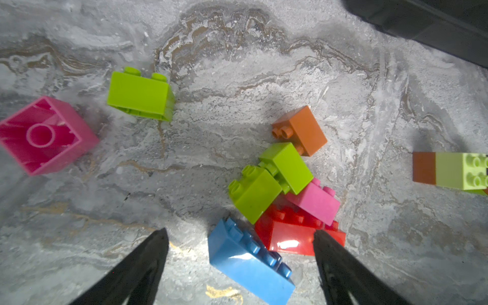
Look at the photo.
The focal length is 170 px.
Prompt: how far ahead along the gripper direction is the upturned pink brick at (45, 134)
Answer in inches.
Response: 1.3 in

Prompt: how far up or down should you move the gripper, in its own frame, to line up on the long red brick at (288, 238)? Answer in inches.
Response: 1.0 in down

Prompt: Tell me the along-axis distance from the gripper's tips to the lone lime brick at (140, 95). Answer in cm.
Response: 4.3 cm

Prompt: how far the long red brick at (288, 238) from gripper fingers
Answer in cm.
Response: 4.7 cm

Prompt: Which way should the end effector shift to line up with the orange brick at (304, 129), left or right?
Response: right

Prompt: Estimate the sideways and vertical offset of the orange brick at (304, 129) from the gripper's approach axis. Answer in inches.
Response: 1.9 in right, 1.6 in up

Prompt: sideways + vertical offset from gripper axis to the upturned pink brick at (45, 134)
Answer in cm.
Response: 11.9 cm left, 4.6 cm up

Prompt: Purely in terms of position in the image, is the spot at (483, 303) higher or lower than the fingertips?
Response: lower

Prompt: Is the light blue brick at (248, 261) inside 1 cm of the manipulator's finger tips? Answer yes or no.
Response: no

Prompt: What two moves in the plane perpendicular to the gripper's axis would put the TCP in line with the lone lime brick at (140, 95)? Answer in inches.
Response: 2.4 in left, 2.6 in up

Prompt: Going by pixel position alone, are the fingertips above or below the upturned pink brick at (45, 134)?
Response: below

